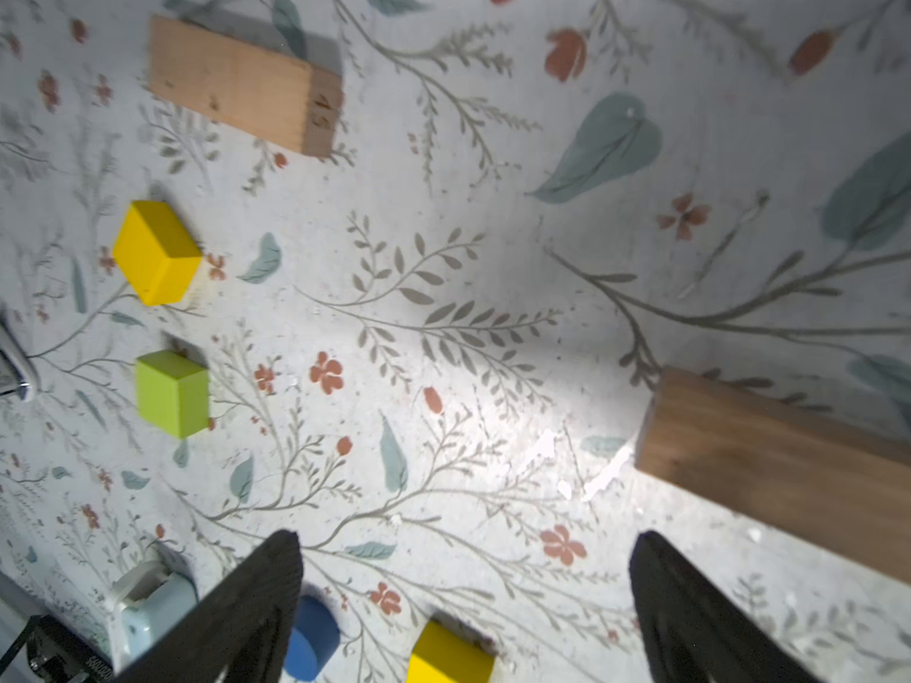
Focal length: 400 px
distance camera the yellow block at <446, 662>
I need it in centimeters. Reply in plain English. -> Along the camera's viewing axis, the yellow block at <446, 662> is 15.0 centimeters out.
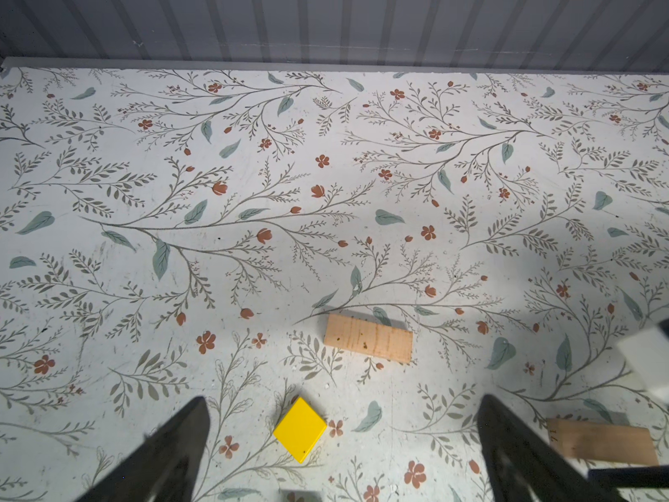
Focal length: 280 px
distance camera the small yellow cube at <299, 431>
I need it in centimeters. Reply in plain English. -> Along the camera's viewing axis, the small yellow cube at <299, 431> is 21.3 centimeters out.
